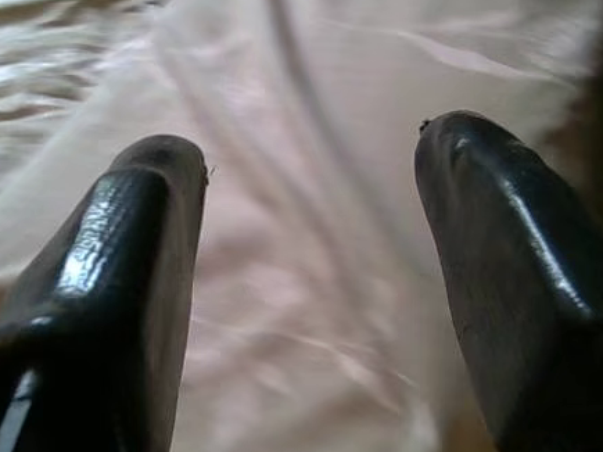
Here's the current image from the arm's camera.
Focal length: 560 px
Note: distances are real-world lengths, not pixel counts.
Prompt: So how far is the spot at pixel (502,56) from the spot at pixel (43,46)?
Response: Approximately 19.1 inches.

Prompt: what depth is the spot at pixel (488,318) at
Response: Maybe 2.8 inches.

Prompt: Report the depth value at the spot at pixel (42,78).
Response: The camera is 22.4 inches from the spot at pixel (42,78).

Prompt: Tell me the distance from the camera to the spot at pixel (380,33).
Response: Estimated at 14.6 inches.

